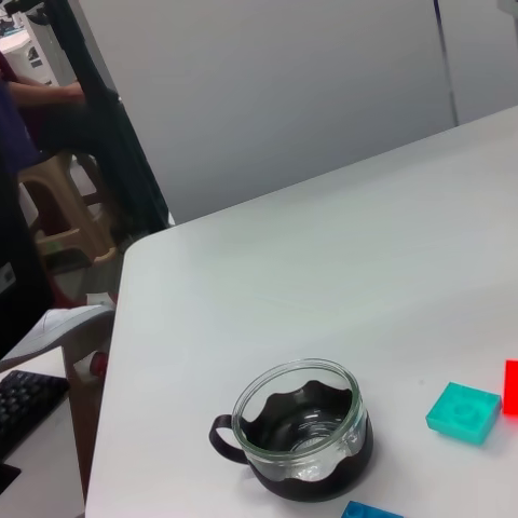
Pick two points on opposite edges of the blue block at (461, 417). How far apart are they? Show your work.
Physical span ≈ 3.1 cm
Edge pixels: (455, 437), (471, 388)
Span in pixels = sqrt((471 - 455)^2 + (437 - 388)^2) = 52 px
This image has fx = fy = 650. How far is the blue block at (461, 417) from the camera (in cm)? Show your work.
Depth = focal length * physical span / span in pixels = 650 * 3.1 / 52 = 38.8 cm
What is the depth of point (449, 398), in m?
0.38
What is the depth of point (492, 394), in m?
0.37
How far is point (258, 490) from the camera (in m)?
0.39
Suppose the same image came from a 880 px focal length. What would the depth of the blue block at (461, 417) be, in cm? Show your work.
Depth = focal length * physical span / span in pixels = 880 * 3.1 / 52 = 52.5 cm
